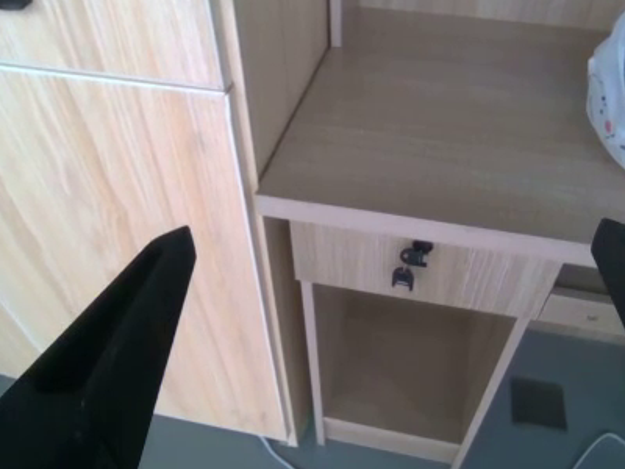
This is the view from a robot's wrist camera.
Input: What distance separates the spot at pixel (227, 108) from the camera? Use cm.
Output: 44.0 centimetres
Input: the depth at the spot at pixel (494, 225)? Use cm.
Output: 49.8 centimetres
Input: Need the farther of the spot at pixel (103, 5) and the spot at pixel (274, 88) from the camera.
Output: The spot at pixel (274, 88)
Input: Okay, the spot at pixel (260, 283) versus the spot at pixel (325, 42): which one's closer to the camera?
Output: The spot at pixel (260, 283)
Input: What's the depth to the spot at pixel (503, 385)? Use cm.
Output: 108.3 centimetres
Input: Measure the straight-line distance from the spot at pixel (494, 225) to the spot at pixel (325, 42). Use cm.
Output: 34.4 centimetres
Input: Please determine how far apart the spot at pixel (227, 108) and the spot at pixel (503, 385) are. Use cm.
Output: 91.5 centimetres
